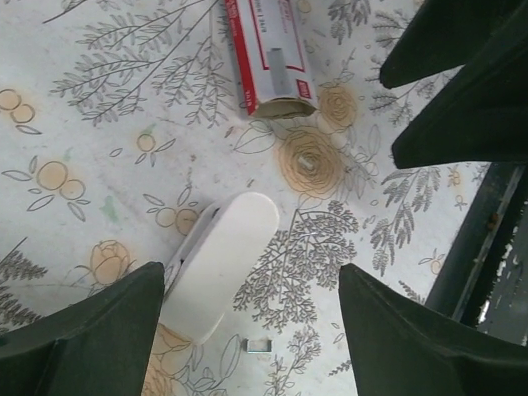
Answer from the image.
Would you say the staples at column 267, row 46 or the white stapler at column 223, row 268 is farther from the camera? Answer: the staples
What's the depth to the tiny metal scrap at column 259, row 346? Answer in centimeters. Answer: 18.9 cm
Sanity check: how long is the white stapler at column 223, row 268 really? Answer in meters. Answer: 0.063 m
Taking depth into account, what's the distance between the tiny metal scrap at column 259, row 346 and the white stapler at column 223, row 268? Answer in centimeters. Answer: 6.0 cm
